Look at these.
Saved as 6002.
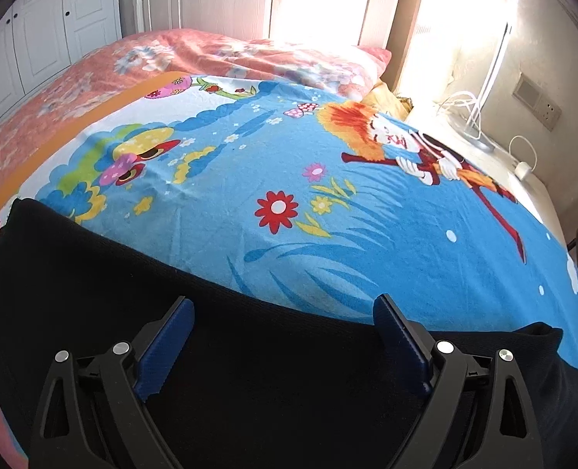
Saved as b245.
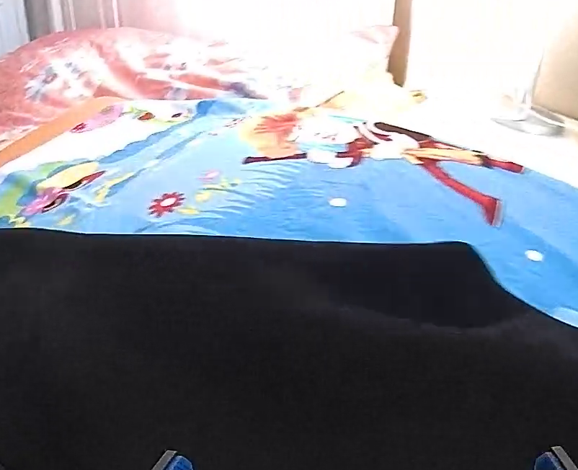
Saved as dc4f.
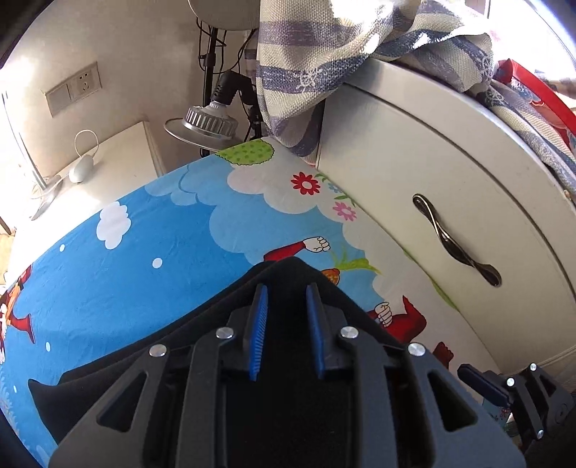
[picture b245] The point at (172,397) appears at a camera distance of 22.1 cm.
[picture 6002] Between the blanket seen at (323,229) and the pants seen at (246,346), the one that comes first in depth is the pants.
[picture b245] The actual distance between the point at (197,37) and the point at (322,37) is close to 48.4 cm.
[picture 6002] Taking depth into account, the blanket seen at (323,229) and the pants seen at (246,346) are 9.9 cm apart.
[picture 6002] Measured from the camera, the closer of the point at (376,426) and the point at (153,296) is the point at (376,426).
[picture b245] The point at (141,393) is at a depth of 22.4 cm.
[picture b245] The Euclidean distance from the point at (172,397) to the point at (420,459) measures 13.2 cm.
